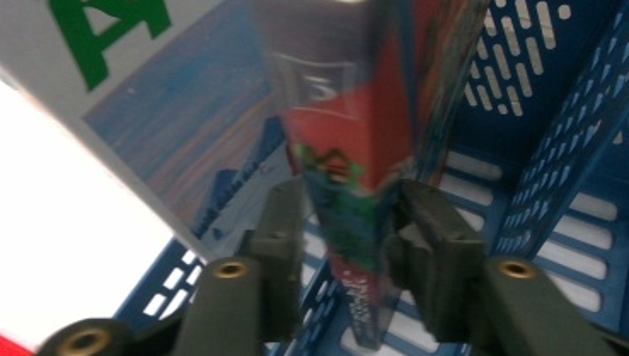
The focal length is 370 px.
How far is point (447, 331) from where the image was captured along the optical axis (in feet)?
0.25

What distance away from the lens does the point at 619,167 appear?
0.25 meters

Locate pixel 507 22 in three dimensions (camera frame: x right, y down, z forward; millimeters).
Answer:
(112, -90, 214)

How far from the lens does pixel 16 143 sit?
397 millimetres

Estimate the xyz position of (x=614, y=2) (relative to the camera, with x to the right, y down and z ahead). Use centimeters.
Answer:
(14.6, -8.5, 18.0)

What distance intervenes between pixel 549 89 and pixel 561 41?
34mm

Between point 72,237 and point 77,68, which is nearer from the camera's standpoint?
point 77,68

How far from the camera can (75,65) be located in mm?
109

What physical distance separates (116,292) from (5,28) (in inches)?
9.77

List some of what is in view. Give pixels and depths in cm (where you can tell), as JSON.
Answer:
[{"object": "rack", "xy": [553, 235]}, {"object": "white book", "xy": [109, 89], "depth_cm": 12.1}]

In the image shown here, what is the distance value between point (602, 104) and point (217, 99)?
0.15 metres

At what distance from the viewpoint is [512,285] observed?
65mm

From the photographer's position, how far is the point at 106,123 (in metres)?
0.12

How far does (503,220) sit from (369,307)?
0.15m

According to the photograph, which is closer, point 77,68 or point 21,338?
point 77,68

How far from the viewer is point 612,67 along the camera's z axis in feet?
0.47

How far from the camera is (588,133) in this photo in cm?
13.8

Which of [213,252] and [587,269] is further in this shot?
[587,269]
